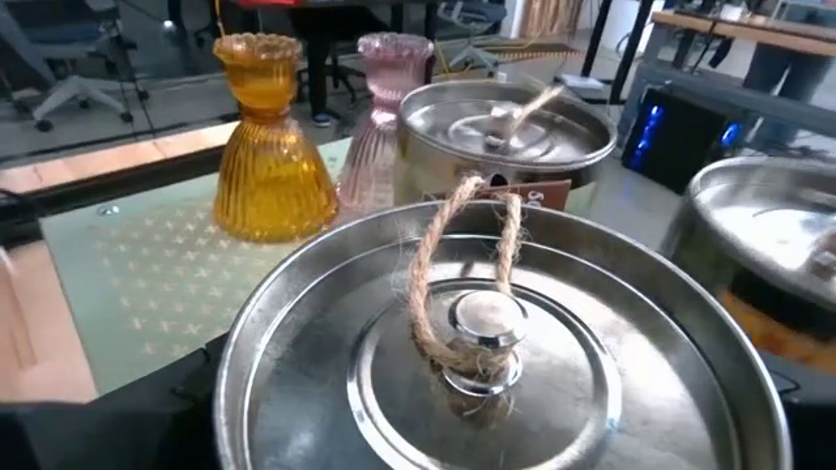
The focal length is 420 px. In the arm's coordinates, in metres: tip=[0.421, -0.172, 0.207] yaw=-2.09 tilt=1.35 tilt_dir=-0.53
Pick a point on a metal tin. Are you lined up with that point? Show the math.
Metal tin: pixel (451, 112)
Going straight down, the gripper lands at: (449, 443)
Error right in the image ~ -0.003 m
Error up in the image ~ 0.073 m
Image right, in the arm's axes = (cos(yaw), sin(yaw)) = (cos(-2.09), sin(-2.09)) = (-0.496, -0.868)
Image up, in the arm's axes = (-sin(yaw), cos(yaw)) = (0.868, -0.496)
Move = error right * image right + error up * image up = -0.003 * (-0.496, -0.868) + 0.073 * (0.868, -0.496) = (0.065, -0.034) m
Target = tip + move = (0.421, -0.172) + (0.065, -0.034) = (0.486, -0.206) m
Distance to move = sqrt(0.065**2 + (-0.034)**2) = 0.073 m
Lined up (within 0.02 m)? 0.073 >= 0.02, so no
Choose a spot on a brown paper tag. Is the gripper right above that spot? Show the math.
Brown paper tag: pixel (544, 195)
Going straight down, the gripper lands at: (449, 443)
Error right in the image ~ 0.023 m
Error up in the image ~ 0.028 m
Image right, in the arm's axes = (cos(yaw), sin(yaw)) = (cos(-2.09), sin(-2.09)) = (-0.496, -0.868)
Image up, in the arm's axes = (-sin(yaw), cos(yaw)) = (0.868, -0.496)
Move = error right * image right + error up * image up = 0.023 * (-0.496, -0.868) + 0.028 * (0.868, -0.496) = (0.013, -0.034) m
Target = tip + move = (0.421, -0.172) + (0.013, -0.034) = (0.434, -0.206) m
Distance to move = sqrt(0.013**2 + (-0.034)**2) = 0.036 m
Lined up (within 0.02 m)? 0.036 >= 0.02, so no
